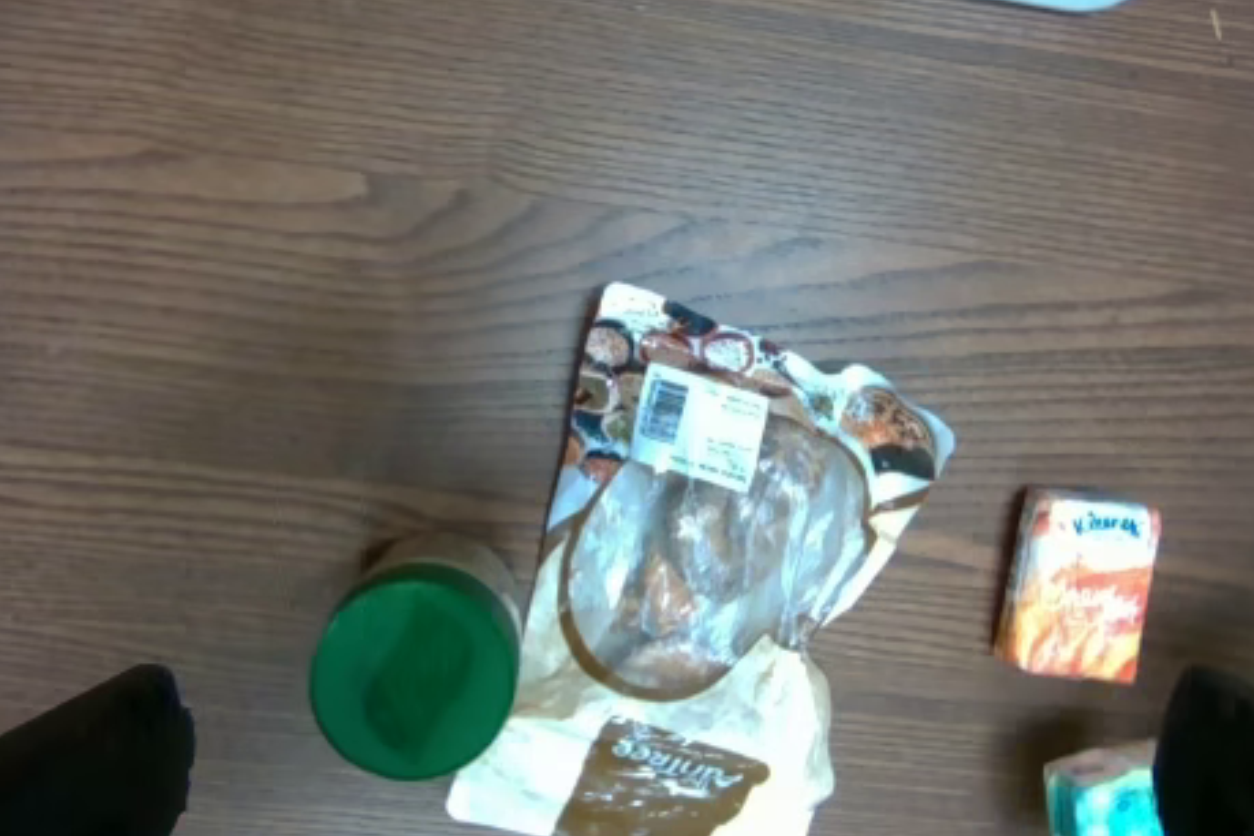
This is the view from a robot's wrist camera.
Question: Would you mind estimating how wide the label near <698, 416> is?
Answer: About 4.8 cm, judging by the image.

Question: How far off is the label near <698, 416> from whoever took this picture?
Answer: About 34.0 cm from the camera.

